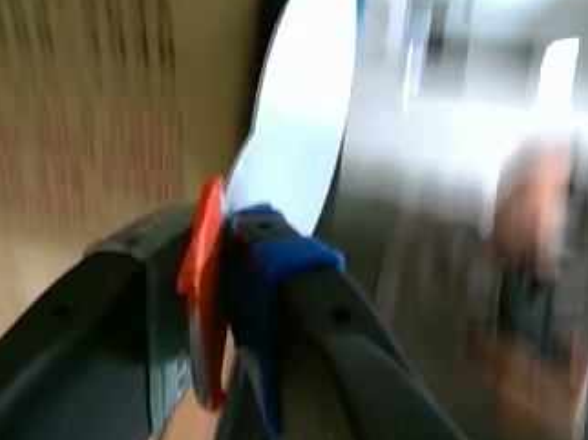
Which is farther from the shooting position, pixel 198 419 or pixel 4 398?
pixel 198 419

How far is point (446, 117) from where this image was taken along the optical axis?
194.3 cm

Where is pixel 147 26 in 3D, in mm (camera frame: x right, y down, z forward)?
(-28, -37, 135)

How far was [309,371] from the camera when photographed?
0.083 metres

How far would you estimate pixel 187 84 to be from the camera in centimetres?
14.0

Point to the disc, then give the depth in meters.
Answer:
(307, 86), 0.169 meters

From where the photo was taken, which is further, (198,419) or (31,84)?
(198,419)

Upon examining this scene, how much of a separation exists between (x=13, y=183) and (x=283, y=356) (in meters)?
0.102

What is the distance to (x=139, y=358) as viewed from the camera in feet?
0.316

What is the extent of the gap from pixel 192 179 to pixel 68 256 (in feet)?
0.153

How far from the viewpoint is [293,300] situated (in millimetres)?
89

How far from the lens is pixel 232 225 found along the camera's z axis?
11.3 centimetres

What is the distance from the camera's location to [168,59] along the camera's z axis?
138 millimetres

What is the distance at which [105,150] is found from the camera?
155 mm

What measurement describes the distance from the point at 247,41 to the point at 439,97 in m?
1.864

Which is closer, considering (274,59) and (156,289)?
(156,289)

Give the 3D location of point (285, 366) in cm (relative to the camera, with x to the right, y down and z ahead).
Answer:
(-0.1, 1.9, 9.5)

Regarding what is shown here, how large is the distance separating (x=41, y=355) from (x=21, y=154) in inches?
3.86
